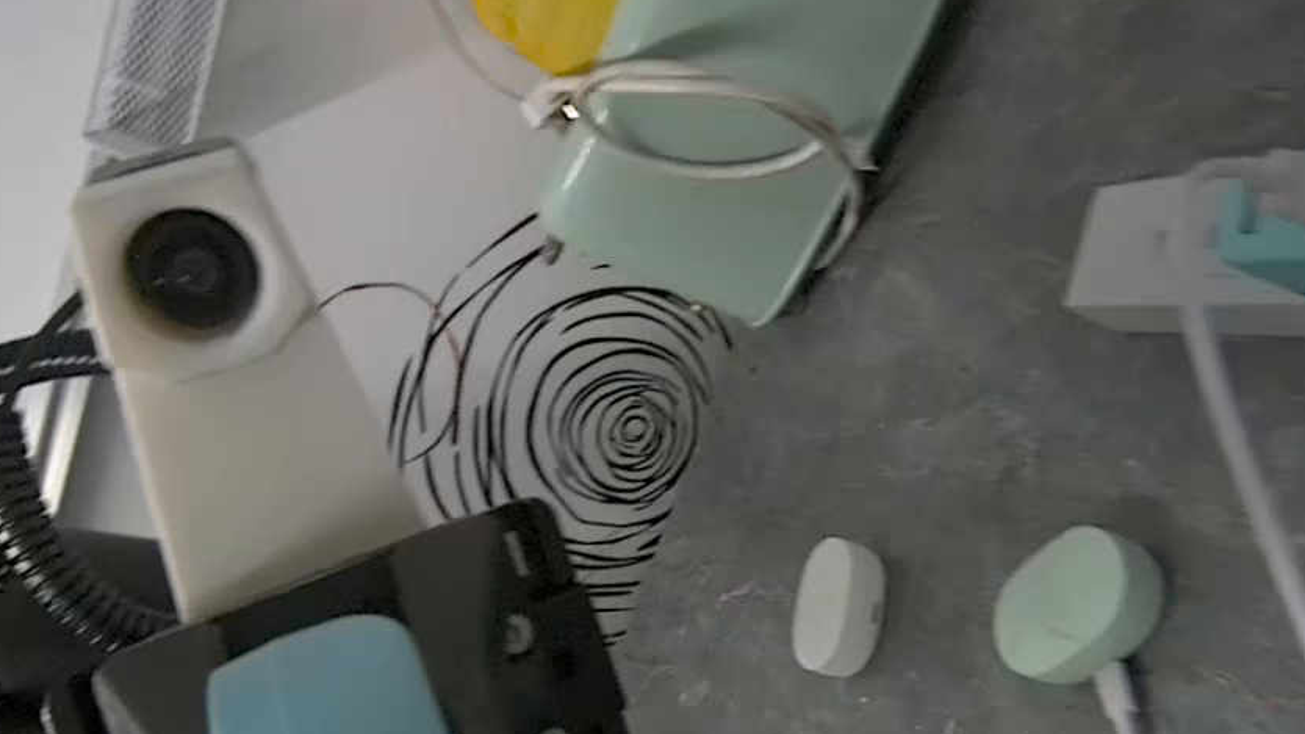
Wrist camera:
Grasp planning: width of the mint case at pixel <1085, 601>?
6.3 cm.
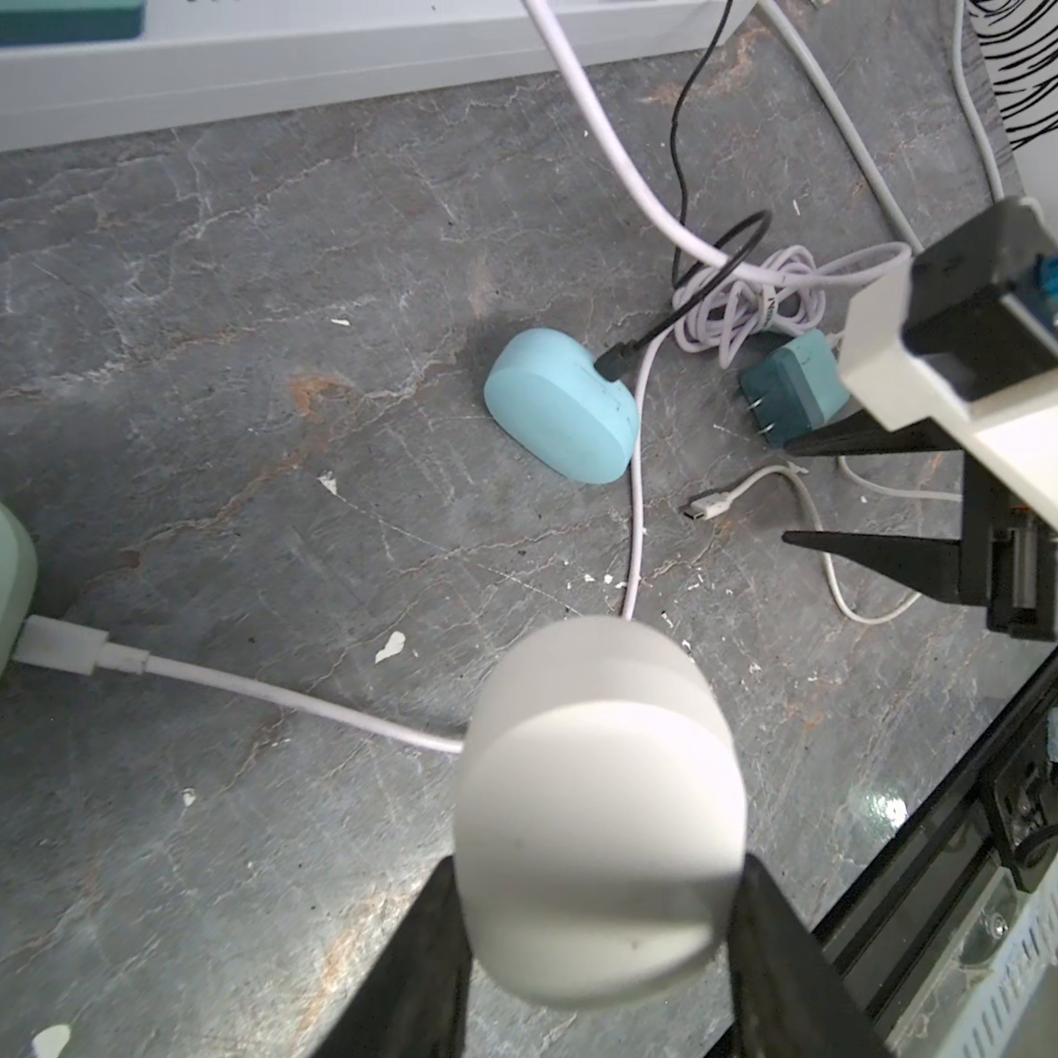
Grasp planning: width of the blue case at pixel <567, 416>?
3.8 cm.
